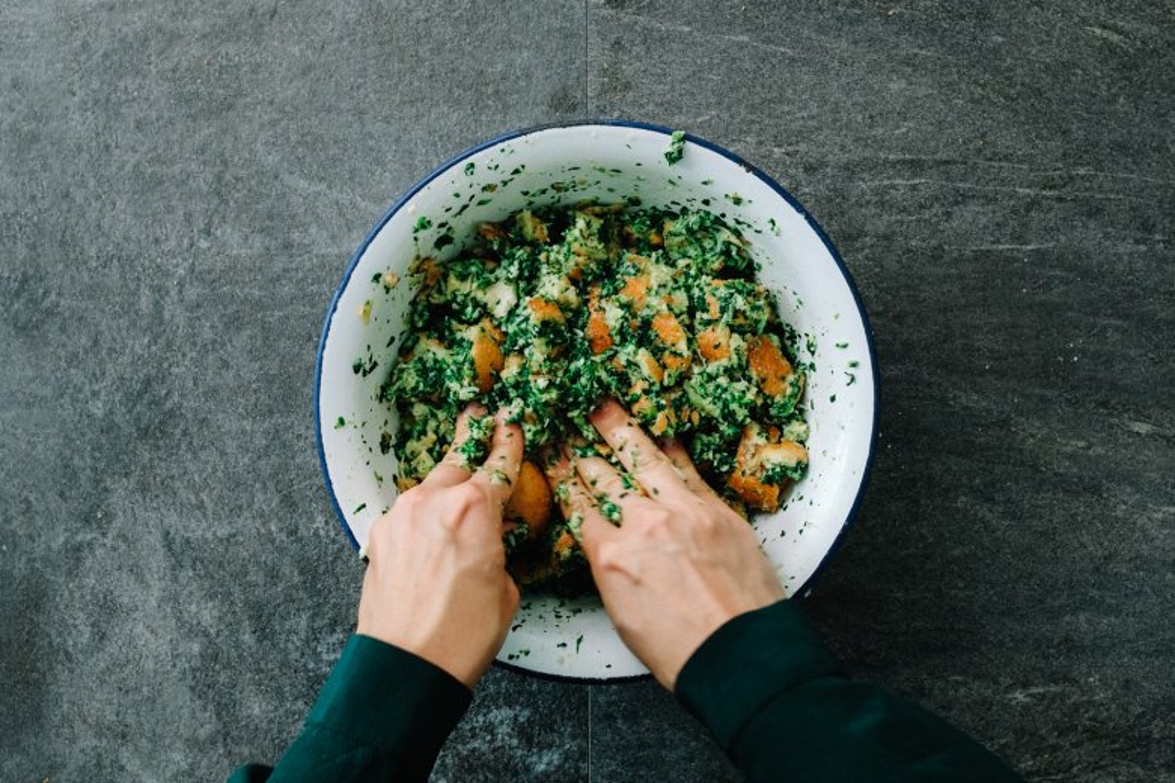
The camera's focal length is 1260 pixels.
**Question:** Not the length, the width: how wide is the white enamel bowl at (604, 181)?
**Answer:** around 13.6 inches

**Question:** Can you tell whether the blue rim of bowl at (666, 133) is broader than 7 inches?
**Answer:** yes

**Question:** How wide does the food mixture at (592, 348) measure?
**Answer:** around 10.4 inches

